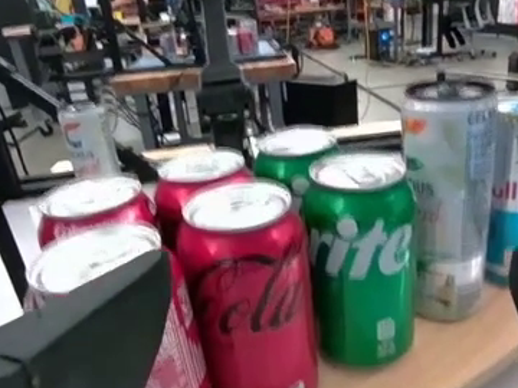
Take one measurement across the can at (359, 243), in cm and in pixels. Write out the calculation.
Real span ≈ 13.1 cm
Edge pixels: (359, 153), (359, 365)
Span in the image = 365 − 153 = 212 px
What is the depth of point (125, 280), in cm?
8.7
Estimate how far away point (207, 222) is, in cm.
22.1
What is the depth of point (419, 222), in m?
0.305
